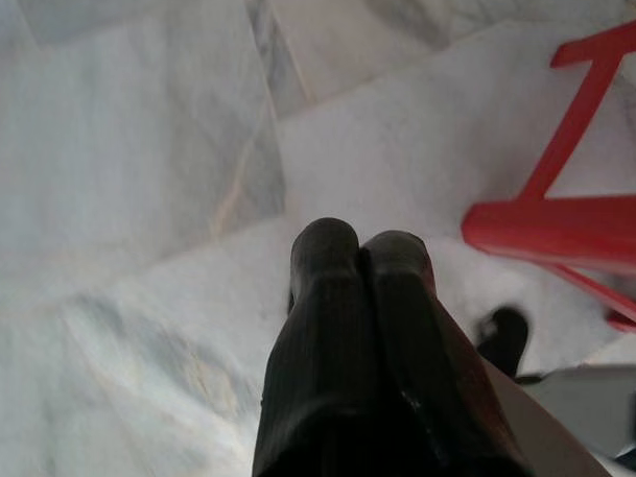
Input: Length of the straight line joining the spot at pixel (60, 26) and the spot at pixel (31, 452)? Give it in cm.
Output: 61
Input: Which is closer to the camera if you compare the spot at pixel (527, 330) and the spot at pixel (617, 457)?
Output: spot at pixel (617, 457)
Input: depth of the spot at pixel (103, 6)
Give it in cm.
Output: 58
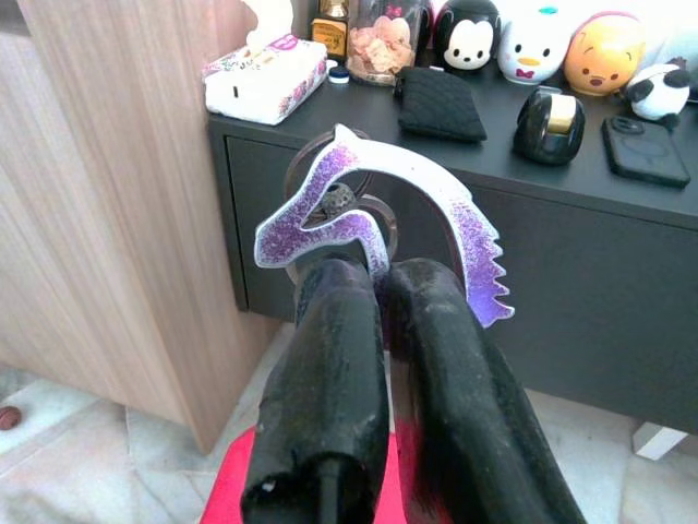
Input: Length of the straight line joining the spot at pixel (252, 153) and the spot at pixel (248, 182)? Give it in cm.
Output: 4
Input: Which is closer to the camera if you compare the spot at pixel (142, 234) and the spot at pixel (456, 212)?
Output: spot at pixel (456, 212)
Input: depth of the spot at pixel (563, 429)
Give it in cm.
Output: 83
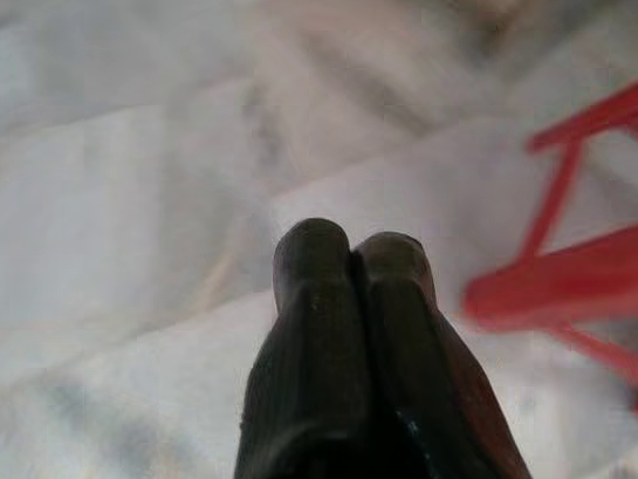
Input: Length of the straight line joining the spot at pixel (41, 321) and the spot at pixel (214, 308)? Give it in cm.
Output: 22
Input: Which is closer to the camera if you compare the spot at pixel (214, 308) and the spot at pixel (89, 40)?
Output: spot at pixel (214, 308)
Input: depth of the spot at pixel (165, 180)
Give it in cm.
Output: 68
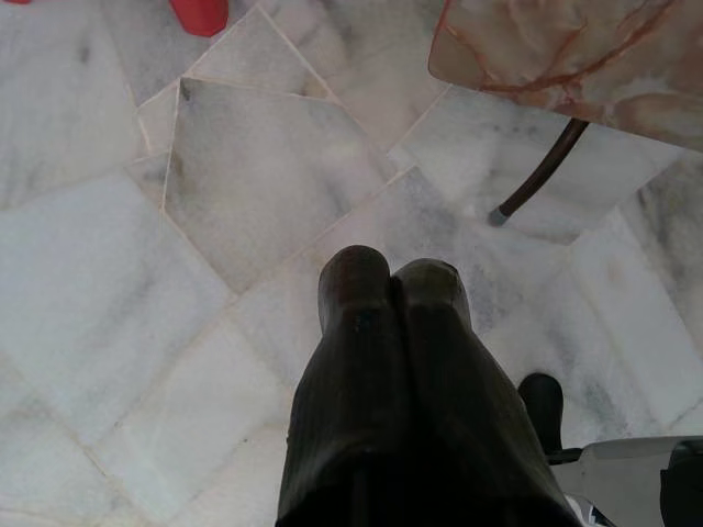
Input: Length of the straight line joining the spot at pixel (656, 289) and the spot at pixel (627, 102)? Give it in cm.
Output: 40
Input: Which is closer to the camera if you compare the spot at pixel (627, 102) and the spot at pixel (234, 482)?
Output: spot at pixel (627, 102)
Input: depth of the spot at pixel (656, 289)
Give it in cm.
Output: 68
